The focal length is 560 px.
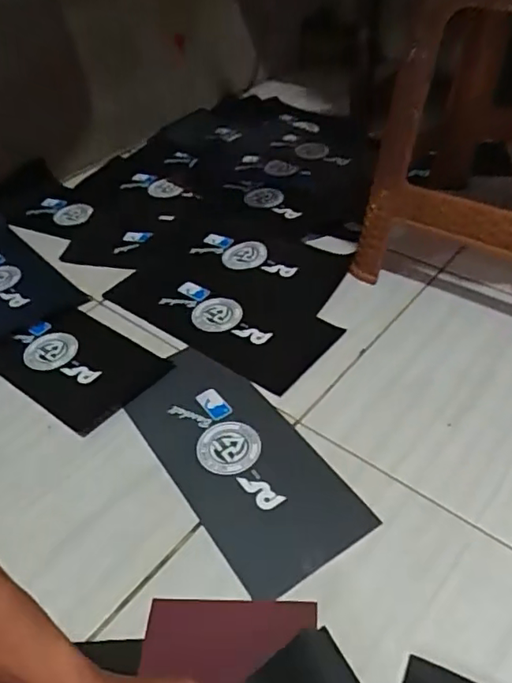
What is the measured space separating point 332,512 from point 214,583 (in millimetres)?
147

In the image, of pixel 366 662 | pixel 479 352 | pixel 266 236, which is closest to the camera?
pixel 366 662

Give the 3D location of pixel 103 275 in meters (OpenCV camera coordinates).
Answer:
(-0.266, -0.115, 0.973)

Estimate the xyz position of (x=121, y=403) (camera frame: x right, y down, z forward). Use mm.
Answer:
(-178, 82, 738)

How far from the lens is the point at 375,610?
21.06 inches

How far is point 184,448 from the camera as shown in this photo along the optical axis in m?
0.69

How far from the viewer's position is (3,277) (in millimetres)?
968

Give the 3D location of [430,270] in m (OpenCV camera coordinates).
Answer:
(0.277, -0.114, 0.891)

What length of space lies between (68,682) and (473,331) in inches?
25.53

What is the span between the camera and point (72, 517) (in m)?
0.64

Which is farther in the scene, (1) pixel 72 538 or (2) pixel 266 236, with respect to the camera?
(2) pixel 266 236

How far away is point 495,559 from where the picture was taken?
56.8 cm

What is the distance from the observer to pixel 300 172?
1140 millimetres

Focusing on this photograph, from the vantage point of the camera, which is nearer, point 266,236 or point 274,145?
point 266,236

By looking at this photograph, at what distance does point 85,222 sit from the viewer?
1.10m

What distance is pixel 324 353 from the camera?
77.8cm

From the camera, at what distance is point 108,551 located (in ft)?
1.98

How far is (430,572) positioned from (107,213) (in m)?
0.88

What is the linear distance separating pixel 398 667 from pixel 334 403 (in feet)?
1.01

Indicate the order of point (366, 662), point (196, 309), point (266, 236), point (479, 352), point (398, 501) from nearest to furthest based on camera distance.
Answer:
point (366, 662)
point (398, 501)
point (479, 352)
point (196, 309)
point (266, 236)

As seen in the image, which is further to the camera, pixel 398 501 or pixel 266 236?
pixel 266 236

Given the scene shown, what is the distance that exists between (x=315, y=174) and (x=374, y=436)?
0.68m

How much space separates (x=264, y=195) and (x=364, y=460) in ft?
1.97
